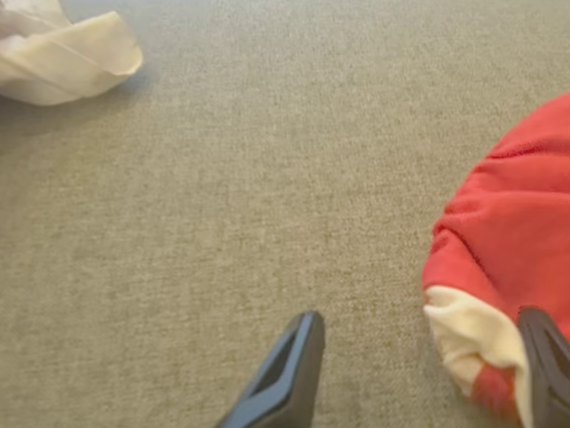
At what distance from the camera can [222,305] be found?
5.13 inches

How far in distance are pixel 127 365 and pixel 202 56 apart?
13.7cm

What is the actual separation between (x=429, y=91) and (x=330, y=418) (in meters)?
0.128

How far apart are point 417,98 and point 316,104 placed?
0.122ft

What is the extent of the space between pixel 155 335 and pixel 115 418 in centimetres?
2.0

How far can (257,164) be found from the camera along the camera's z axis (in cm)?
16.5

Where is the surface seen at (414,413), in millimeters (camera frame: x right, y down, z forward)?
(27, 44, 102)

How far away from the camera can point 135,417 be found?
0.114 meters

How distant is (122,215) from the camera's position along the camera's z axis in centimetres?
15.7

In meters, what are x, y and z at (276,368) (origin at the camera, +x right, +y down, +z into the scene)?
(-0.002, 0.028, 0.091)

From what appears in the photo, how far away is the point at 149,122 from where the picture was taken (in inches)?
7.40

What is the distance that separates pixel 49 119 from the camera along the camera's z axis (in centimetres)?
19.8

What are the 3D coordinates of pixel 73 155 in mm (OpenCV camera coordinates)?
(-66, -18, 181)

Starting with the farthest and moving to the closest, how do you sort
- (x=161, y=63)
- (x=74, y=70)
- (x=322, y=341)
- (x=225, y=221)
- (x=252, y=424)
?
(x=161, y=63) → (x=74, y=70) → (x=225, y=221) → (x=322, y=341) → (x=252, y=424)

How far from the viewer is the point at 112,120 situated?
0.192m

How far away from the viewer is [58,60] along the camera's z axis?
0.191 metres

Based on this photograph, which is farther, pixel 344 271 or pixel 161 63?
pixel 161 63

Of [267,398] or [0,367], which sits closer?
[267,398]

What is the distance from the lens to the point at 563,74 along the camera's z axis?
0.596 ft

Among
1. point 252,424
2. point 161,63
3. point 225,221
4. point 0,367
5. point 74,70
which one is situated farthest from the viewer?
point 161,63

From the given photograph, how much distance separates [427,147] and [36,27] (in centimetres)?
16.1

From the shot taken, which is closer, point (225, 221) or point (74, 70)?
point (225, 221)

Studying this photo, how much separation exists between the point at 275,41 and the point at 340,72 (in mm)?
39
